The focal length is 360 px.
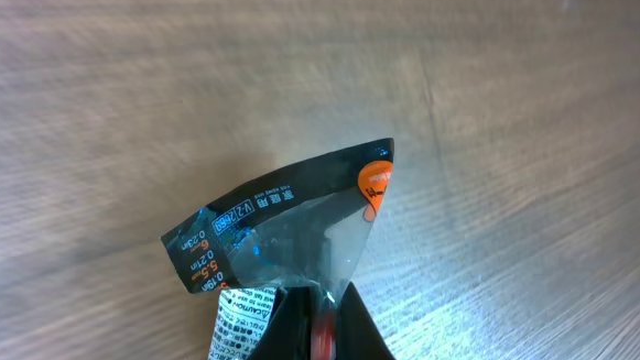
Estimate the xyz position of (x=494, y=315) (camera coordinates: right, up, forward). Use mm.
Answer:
(97, -75, 197)

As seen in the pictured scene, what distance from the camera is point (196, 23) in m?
0.13

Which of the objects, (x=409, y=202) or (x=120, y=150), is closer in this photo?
(x=120, y=150)

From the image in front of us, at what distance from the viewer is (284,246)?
0.10 metres

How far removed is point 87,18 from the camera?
0.12 metres

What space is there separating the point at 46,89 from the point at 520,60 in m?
0.24

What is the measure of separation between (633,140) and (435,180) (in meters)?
0.22

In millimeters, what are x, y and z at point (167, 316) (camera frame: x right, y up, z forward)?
(-52, -47, 124)

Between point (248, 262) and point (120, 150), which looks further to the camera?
point (120, 150)

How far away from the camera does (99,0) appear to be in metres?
0.12

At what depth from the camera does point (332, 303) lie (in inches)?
3.13

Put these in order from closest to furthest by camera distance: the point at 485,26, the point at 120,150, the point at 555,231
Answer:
the point at 120,150 → the point at 485,26 → the point at 555,231

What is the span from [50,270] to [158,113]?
5.9 cm

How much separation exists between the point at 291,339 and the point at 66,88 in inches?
4.21

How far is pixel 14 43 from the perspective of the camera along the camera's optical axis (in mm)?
108

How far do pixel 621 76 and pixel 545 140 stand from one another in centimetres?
12.3

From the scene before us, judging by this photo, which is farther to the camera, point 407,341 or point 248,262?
point 407,341

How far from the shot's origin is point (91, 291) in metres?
0.11

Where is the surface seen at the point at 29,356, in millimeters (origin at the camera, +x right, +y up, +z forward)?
(-86, -52, 107)

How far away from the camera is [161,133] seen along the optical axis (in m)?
0.13

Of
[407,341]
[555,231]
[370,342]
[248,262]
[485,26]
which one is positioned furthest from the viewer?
[555,231]

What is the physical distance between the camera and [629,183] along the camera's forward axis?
0.28 metres

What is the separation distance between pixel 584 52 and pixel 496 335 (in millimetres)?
213
